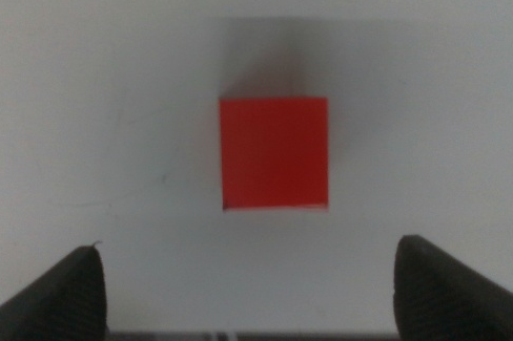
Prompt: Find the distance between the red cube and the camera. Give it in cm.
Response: Approximately 20.2 centimetres.

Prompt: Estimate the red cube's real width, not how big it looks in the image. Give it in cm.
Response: 4.6 centimetres or so.

